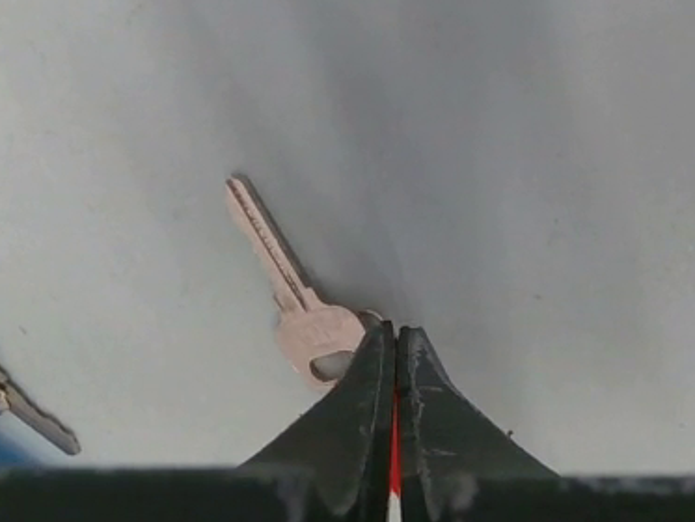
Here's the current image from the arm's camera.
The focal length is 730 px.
Prompt: Which one is less deep in the scene, the spot at (558, 224) or the spot at (265, 228)?
Response: the spot at (558, 224)

Prompt: Please tell me whether the spot at (587, 34) or the spot at (302, 140) is farther from the camera.
Response: the spot at (302, 140)

Prompt: In this picture, how far from the camera is the spot at (295, 45)?
Response: approx. 139mm

